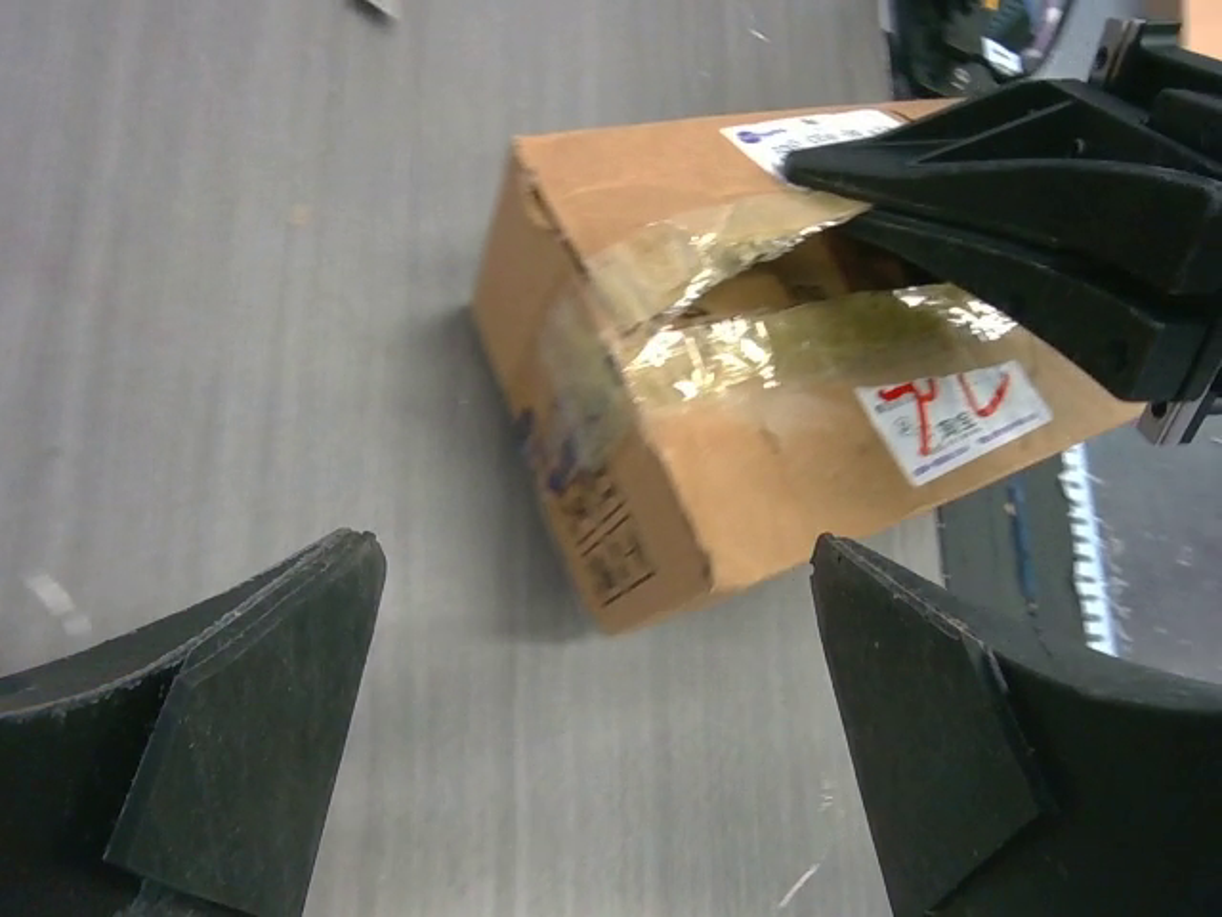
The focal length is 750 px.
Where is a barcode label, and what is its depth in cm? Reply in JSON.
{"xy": [766, 142], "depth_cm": 24.6}
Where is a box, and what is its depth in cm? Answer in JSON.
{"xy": [697, 352], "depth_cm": 21.8}
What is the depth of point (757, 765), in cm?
31.3
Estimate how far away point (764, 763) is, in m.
0.315
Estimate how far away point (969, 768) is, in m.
0.088
